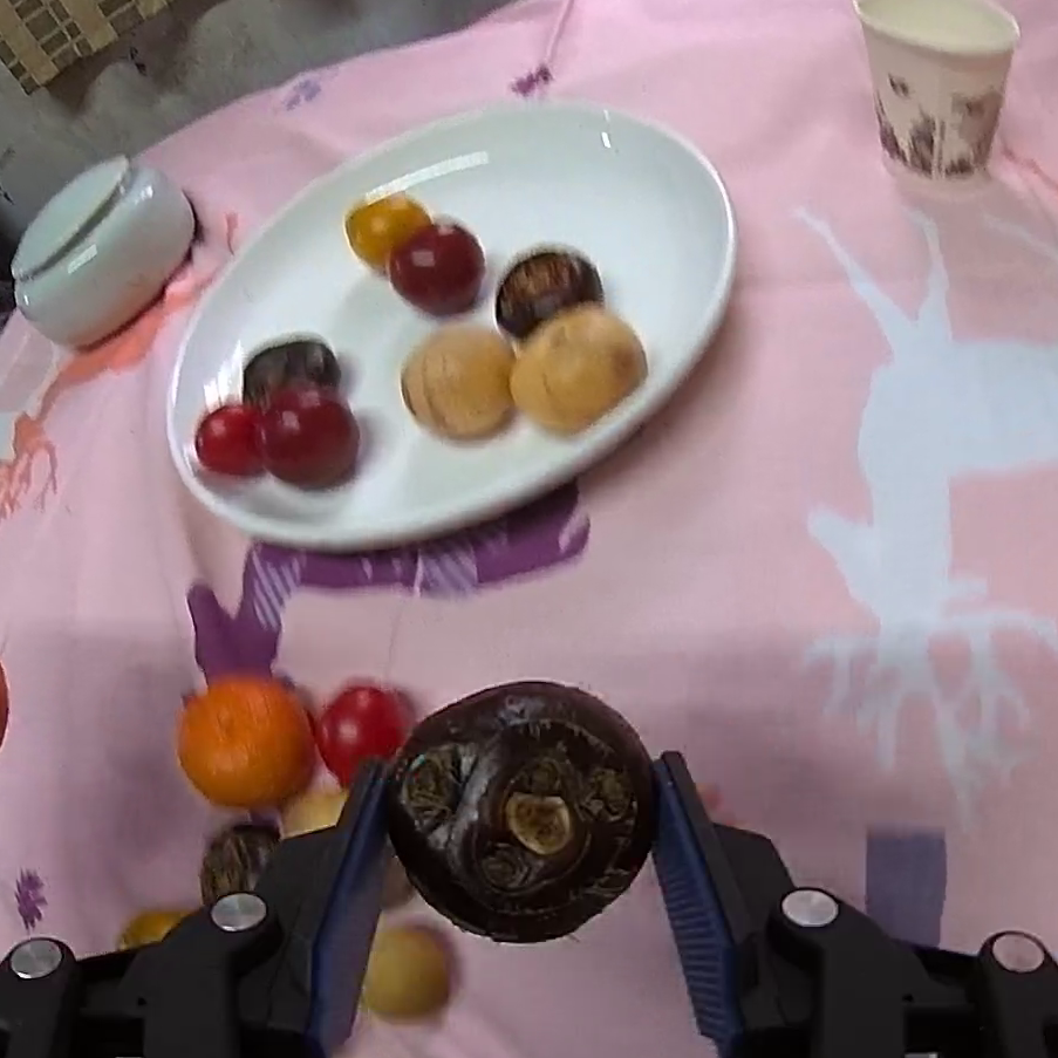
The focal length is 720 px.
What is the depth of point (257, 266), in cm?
33.1
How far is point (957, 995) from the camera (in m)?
0.06
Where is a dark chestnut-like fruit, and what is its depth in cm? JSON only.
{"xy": [518, 809], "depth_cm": 10.4}
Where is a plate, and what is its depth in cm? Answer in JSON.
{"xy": [632, 179], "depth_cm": 28.3}
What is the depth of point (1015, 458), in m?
0.20
